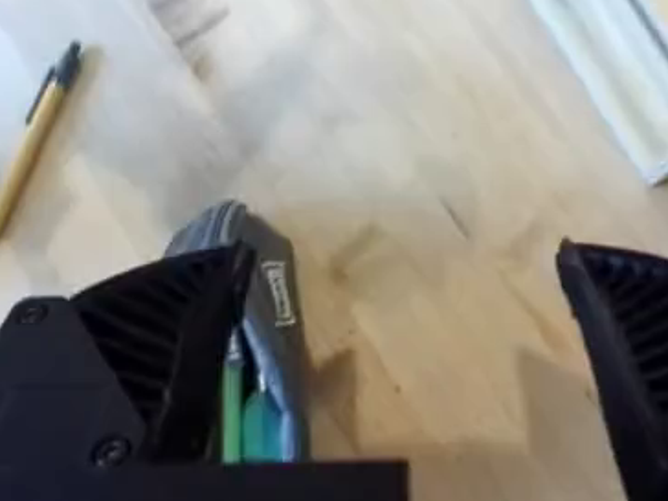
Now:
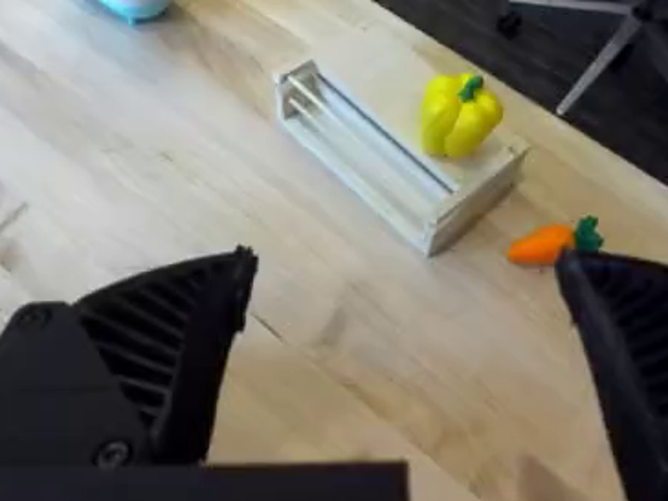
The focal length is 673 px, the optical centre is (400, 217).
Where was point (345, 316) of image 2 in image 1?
[542, 228]
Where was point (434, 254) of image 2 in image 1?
[660, 184]
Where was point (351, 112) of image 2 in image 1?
out of view
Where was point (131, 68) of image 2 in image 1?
out of view
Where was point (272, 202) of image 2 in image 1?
[488, 73]
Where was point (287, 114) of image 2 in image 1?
out of view
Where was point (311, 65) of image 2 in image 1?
out of view
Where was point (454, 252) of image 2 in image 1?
out of view
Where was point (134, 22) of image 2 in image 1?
out of view
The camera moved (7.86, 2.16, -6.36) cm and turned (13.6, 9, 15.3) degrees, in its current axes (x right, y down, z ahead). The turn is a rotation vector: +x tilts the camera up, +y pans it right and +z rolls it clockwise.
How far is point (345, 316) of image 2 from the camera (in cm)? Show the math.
In image 1: (542, 228)
Lens distortion: small
With the camera's turn undone = (542, 228) rotated by (-13.6, -9, -15.3) degrees = (457, 363)
Shift in x = 457 - 345 = 112 px
Pixels from centre = 457 - 400 = 57 px
Depth = (focal length * move right - pixels from centre * move ahead) / shift = (673 * 7.86 - 57 * (-6.36)) / 112 = (5289.78 - (-362.52)) / 112 = 5652.3 / 112 = 50.5 cm
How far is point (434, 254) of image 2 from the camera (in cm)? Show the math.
In image 1: (660, 184)
Lens distortion: small
With the camera's turn undone = (660, 184) rotated by (-13.6, -9, -15.3) degrees = (550, 290)
Shift in x = 550 - 434 = 116 px
Pixels from centre = 550 - 400 = 150 px
Depth = (focal length * move right - pixels from centre * move ahead) / shift = (673 * 7.86 - 150 * (-6.36)) / 116 = (5289.78 - (-954)) / 116 = 6243.78 / 116 = 53.8 cm
